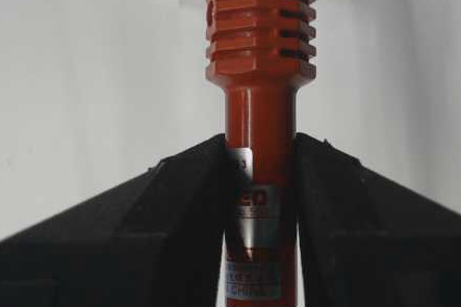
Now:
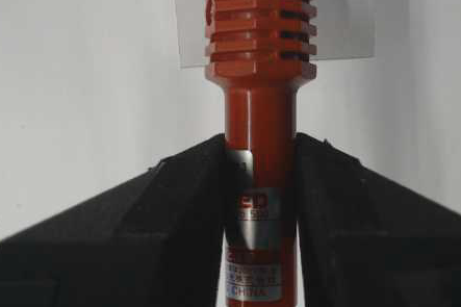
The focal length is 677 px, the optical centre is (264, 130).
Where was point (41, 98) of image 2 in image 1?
[52, 45]
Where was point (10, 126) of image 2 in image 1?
[24, 72]
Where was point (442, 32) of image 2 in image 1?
out of view
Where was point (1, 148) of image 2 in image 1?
[15, 93]
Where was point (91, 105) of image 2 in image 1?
[98, 52]
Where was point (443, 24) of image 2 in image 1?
out of view
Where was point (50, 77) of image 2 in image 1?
[60, 26]
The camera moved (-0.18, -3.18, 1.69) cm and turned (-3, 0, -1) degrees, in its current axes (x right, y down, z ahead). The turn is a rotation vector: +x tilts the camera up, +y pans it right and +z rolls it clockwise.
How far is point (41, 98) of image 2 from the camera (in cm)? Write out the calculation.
Same point in image 1: (52, 45)
Lens distortion: small
With the camera's turn undone = (52, 45) rotated by (3, 0, 1) degrees = (52, 5)
Disparity in y = 5 - 98 = -93 px
Pixels from centre = 5 - 130 = -125 px
Depth = (focal length × move down - pixels from centre × move ahead) / disparity = (677 × (-3.18) - (-125) × 1.69) / (-93) = (-2152.86 - (-211.25)) / (-93) = -1941.61 / (-93) = 20.9 cm
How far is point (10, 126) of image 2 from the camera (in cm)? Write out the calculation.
Same point in image 1: (24, 72)
Lens distortion: small
With the camera's turn undone = (24, 72) rotated by (3, 0, 1) degrees = (24, 32)
Disparity in y = 32 - 126 = -94 px
Pixels from centre = 32 - 130 = -98 px
Depth = (focal length × move down - pixels from centre × move ahead) / disparity = (677 × (-3.18) - (-98) × 1.69) / (-94) = (-2152.86 - (-165.62)) / (-94) = -1987.24 / (-94) = 21.1 cm
